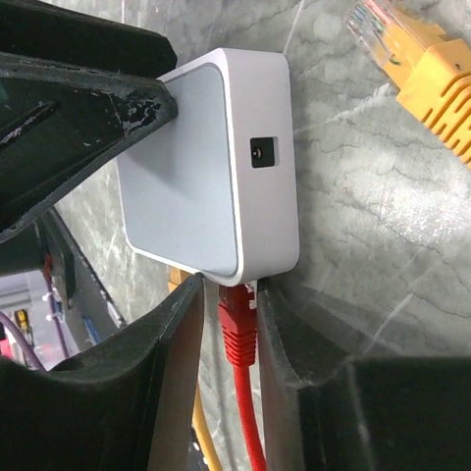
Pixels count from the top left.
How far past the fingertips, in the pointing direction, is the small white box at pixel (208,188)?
Around 1.3 centimetres to go.
